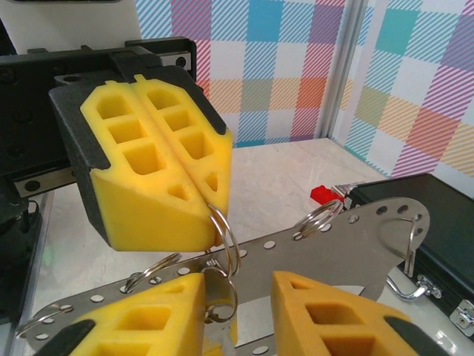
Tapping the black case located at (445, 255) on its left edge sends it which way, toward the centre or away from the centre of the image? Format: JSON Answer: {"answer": "away from the centre"}
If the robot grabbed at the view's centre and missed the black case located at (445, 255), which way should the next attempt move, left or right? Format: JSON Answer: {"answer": "right"}
